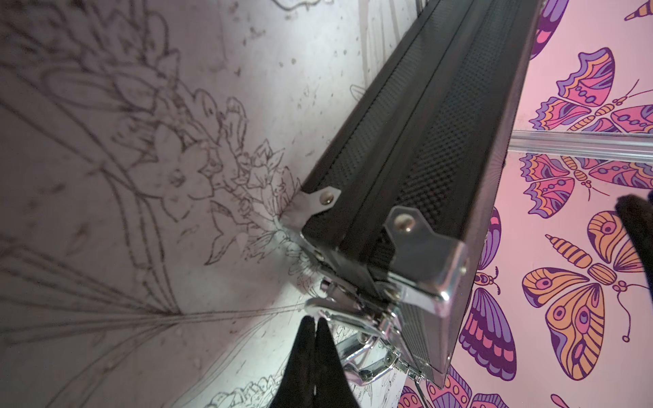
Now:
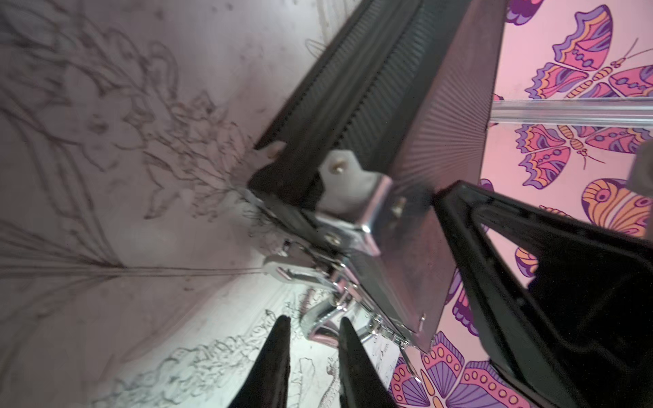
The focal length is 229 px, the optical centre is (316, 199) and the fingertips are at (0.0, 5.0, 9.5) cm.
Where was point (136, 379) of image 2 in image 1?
out of view
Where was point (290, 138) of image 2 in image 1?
[343, 185]
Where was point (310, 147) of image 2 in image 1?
[367, 198]
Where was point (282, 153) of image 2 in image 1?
[336, 201]
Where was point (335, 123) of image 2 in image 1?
[392, 175]
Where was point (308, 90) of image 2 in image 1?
[354, 134]
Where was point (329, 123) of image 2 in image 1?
[385, 174]
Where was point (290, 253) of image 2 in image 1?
[330, 294]
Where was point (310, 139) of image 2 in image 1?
[366, 190]
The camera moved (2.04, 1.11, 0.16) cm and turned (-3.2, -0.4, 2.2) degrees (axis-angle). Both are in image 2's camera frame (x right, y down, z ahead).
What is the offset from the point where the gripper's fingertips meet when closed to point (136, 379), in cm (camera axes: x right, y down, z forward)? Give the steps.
Match in image 1: out of view, so can't triangulate
Estimated depth: about 8.2 cm
Right of the camera: about -6.4 cm
Down from the camera: about 6.0 cm
Offset = (right, down, depth) - fingertips = (-6.4, 6.0, 8.2) - (0.0, 5.0, 9.5) = (-6.4, 1.0, -1.3) cm
If I closed now, would that point be between the fingertips? no
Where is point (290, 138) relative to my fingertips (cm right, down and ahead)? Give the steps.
Match in image 1: (343, 185)
Lens distortion: small
Corrected for the turn = (343, 185) rotated by (3.2, 0.4, -2.2) degrees = (344, 171)
Parallax in x = 344 - 290 = 54 px
Pixels from centre = 344 - 316 = 28 px
Depth = (focal length * move right - pixels from centre * move ahead) / parallax = (229 * 2.04 - 28 * 0.16) / 54 = (467.16 - 4.48) / 54 = 462.68 / 54 = 8.6 cm
Right of the camera = (x - centre x) * depth / focal length = (290 - 316) * 8.6 / 229 = -1.0 cm
Down from the camera = (y - centre y) * depth / focal length = (138 - 199) * 8.6 / 229 = -2.3 cm
Offset = (right, down, depth) - fingertips = (-1.0, -2.3, 8.6) - (0.0, 5.0, 9.5) = (-1.0, -7.3, -0.9) cm
If I closed now, would that point be between the fingertips? no
